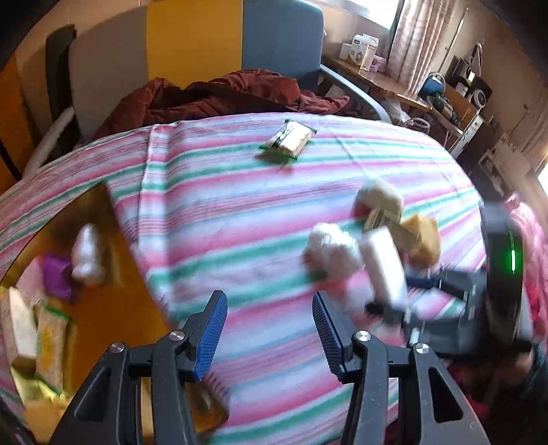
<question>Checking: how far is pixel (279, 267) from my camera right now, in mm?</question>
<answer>About 222 millimeters.</answer>
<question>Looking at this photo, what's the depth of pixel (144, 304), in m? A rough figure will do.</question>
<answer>About 0.18 meters.</answer>
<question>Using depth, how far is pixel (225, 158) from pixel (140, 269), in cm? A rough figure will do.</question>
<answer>About 20 centimeters.</answer>
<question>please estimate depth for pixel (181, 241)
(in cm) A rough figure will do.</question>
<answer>About 22 centimeters.</answer>
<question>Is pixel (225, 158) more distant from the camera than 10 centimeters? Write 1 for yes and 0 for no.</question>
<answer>1</answer>
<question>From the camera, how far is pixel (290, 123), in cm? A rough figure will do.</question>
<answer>About 34 centimeters.</answer>
